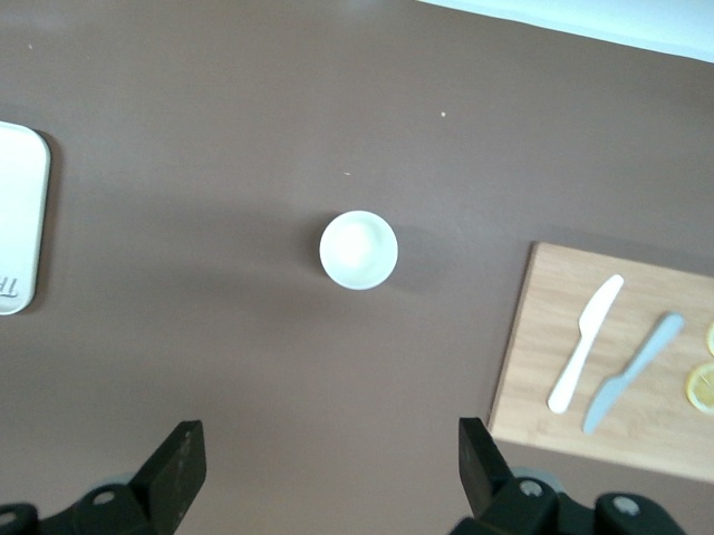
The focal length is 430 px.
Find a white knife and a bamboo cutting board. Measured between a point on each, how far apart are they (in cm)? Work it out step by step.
White knife: at (594, 314), depth ≈ 49.3 cm
Bamboo cutting board: at (653, 429), depth ≈ 50.8 cm
Gap in the image plane ≈ 16.0 cm
Depth gap = 50.8 - 49.3 = 1.5 cm
Distance = sqrt(gap in the image plane^2 + depth gap^2) = sqrt(16.0^2 + 1.5^2) = 16.1 cm
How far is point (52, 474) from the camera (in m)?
0.535
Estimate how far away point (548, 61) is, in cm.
47.8
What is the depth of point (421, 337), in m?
0.512
